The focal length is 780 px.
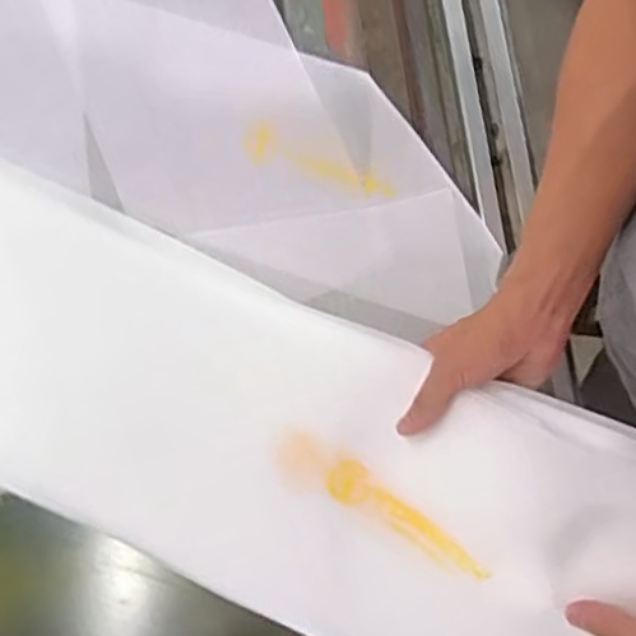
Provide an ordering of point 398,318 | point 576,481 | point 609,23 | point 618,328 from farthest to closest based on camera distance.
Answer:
1. point 398,318
2. point 618,328
3. point 576,481
4. point 609,23

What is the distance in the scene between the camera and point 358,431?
0.597 meters

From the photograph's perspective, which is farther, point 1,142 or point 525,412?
point 1,142

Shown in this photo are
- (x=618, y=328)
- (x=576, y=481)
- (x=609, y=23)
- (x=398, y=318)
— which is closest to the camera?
(x=609, y=23)

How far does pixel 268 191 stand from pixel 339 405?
0.745 ft

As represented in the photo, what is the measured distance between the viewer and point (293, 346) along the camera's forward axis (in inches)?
24.50

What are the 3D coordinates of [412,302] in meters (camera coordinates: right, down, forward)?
(0.083, -0.013, 0.686)

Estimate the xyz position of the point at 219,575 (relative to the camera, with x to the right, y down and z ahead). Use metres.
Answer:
(-0.078, 0.206, 0.618)

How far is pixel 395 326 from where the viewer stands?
682mm

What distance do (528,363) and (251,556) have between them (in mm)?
265

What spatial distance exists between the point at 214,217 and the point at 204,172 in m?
0.044

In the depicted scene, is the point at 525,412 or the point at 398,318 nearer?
the point at 525,412

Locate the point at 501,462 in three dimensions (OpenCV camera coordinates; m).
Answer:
(0.122, 0.096, 0.517)

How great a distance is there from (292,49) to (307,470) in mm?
402

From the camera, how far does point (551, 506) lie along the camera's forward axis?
0.502 m

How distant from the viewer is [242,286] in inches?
25.23

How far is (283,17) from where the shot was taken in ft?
2.505

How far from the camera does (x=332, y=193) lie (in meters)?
0.723

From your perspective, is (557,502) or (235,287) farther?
(235,287)

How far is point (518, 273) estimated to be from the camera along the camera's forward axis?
51.7 cm

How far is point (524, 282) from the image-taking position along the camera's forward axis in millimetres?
516

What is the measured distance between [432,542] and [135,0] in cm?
57.3

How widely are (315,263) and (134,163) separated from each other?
7.69 inches
